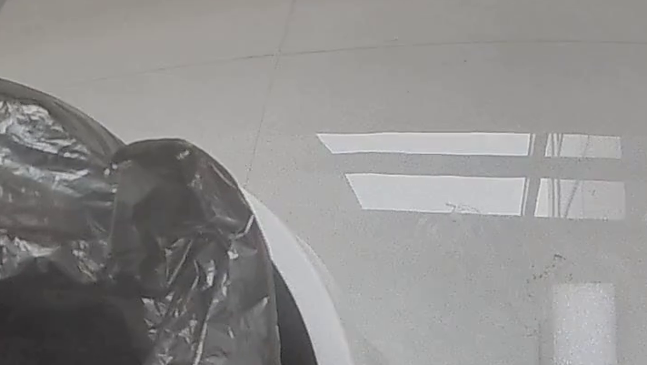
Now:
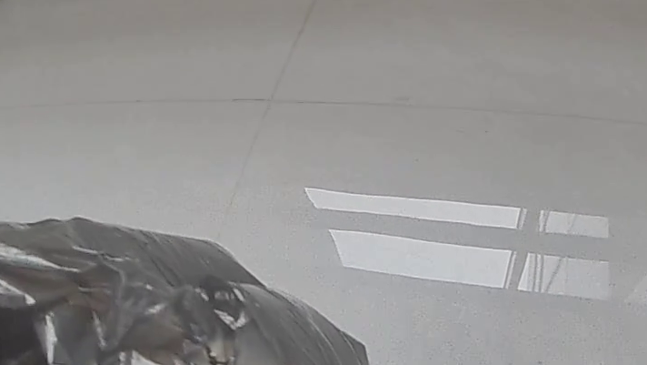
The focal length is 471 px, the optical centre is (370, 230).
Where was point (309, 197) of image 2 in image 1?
[324, 143]
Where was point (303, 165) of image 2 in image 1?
[317, 114]
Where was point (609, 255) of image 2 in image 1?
[584, 167]
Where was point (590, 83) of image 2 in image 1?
[564, 17]
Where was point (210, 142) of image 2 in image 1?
[233, 103]
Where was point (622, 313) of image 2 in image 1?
[596, 216]
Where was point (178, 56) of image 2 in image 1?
[192, 30]
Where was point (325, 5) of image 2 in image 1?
out of view
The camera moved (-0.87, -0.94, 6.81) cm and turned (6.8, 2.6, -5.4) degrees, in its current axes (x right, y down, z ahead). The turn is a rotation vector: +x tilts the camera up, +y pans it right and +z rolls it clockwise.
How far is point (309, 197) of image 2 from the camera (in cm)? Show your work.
Match in image 1: (324, 143)
Lens distortion: small
With the camera's turn undone = (324, 143) rotated by (-6.8, -2.6, 5.4) degrees = (309, 195)
Shift in y = 195 - 197 = -2 px, too small to triangulate
Depth ≈ 39.8 cm
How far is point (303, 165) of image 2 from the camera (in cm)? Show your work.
Match in image 1: (317, 114)
Lens distortion: small
With the camera's turn undone = (317, 114) rotated by (-6.8, -2.6, 5.4) degrees = (305, 166)
Shift in x = 305 - 303 = 2 px, too small to triangulate
Depth ≈ 41.5 cm
